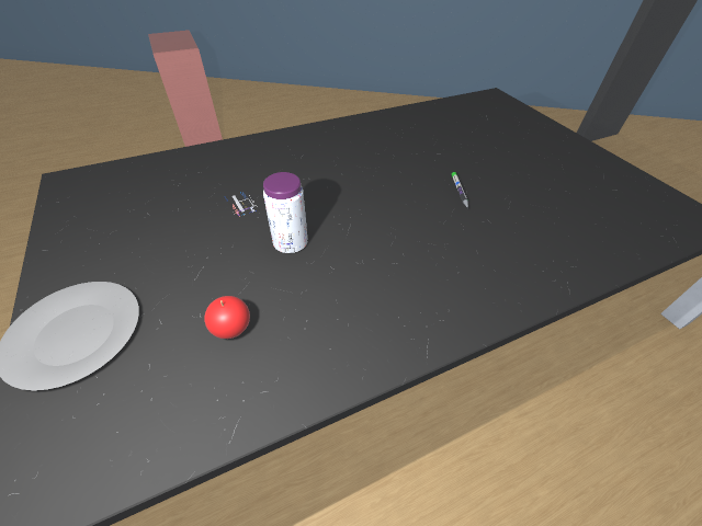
Camera-to-card at (241, 203) range?
A) 336.0 centimeters
B) 165.8 centimeters
C) 680.8 centimeters
D) 81.8 centimeters
D) 81.8 centimeters
Measure the straight-line distance from the jar at (285, 212) to the point at (8, 336).
A) 77.8 centimeters
B) 128.3 centimeters
C) 47.2 centimeters
C) 47.2 centimeters
How far from the camera would you say the jar at (285, 212) is?
A) 63.2 centimeters
B) 28.7 centimeters
C) 42.6 centimeters
A) 63.2 centimeters
Need the closer of the point at (8, 336) and the point at (327, 116) to the camera.
A) the point at (327, 116)
B) the point at (8, 336)
B) the point at (8, 336)
How far into the scene is the point at (76, 354), counting from the camera?
A) 19.5 centimeters
B) 32.8 centimeters
C) 11.5 centimeters
D) 55.4 centimeters
D) 55.4 centimeters
